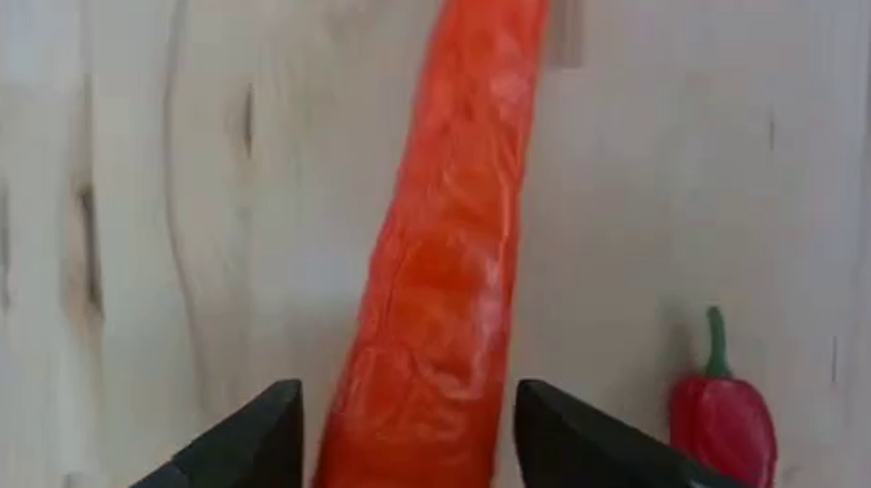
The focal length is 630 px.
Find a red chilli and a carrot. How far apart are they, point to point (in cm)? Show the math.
Red chilli: at (723, 421), depth ≈ 10.8 cm
Carrot: at (433, 317), depth ≈ 9.1 cm
Gap in the image plane ≈ 5.6 cm
Depth gap = 10.8 - 9.1 = 1.7 cm
Distance = √(gap in the image plane² + depth gap²) = √(5.6² + 1.7²) = 5.9 cm
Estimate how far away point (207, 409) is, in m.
0.132
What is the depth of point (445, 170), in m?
0.093
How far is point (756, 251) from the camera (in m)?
0.113
